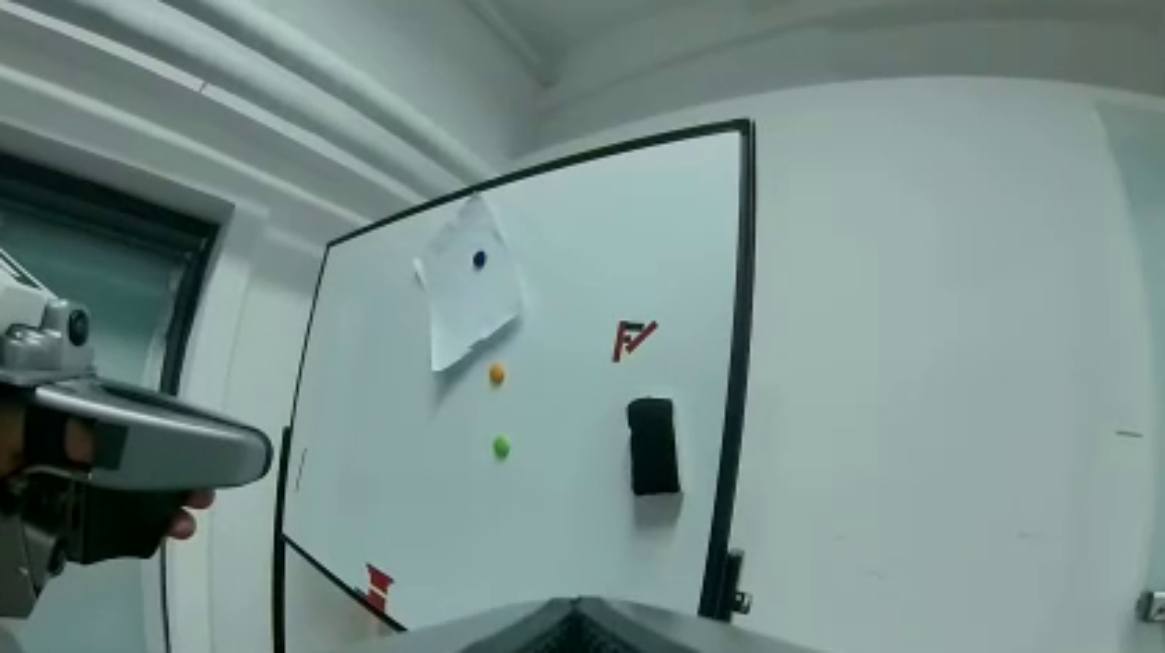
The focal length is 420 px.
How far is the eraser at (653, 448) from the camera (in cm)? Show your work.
Real size ≈ 11.1 cm
Endpoints: (651, 398), (656, 492)
Apparent size = √((656 − 651)² + (492 − 398)²) = 94 px
Depth = focal length × real size ÷ apparent size = 420 × 11.1 ÷ 94 = 49.6 cm
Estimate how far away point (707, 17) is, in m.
1.592
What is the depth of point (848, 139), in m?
1.090
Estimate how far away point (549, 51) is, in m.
2.041
